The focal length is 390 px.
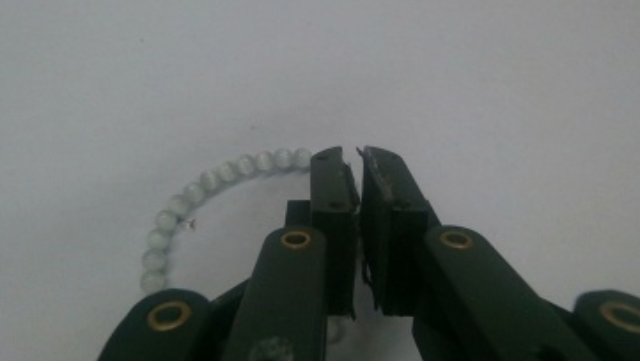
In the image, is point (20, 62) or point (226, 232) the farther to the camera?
point (20, 62)

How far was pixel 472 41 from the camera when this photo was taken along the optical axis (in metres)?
0.144

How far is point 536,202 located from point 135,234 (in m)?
0.117

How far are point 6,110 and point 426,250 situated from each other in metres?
0.149

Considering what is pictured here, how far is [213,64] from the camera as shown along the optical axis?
5.55 inches

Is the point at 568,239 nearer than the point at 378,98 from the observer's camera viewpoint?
Yes

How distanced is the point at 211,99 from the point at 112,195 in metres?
0.045

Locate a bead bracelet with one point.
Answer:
(204, 190)

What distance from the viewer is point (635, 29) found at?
0.146 meters

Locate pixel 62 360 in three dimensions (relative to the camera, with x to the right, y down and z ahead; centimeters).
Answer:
(-6.4, 4.5, 9.5)

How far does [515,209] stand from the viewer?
11.3 cm

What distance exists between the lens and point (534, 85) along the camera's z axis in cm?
13.4

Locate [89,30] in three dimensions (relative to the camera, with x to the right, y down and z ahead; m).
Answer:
(-0.093, -0.060, 0.151)

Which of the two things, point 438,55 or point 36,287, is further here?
point 438,55

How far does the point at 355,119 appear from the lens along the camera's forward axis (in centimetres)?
12.8

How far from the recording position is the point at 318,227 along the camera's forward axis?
80 mm

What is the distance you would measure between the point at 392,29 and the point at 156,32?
93 millimetres

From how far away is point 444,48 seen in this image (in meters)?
0.143
